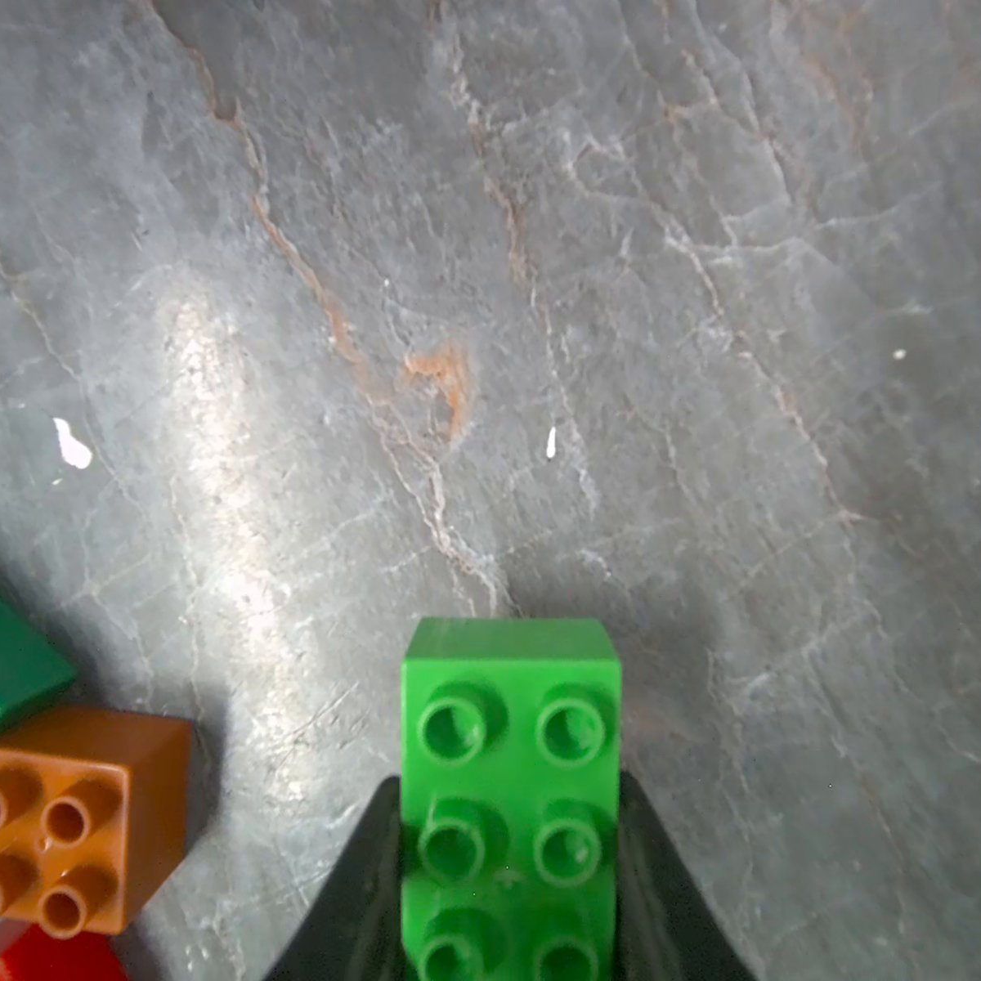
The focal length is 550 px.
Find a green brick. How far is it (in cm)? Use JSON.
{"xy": [508, 686], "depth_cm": 7.8}
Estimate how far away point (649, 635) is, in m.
0.117
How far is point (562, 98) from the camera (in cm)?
11.1
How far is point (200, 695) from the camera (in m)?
0.122
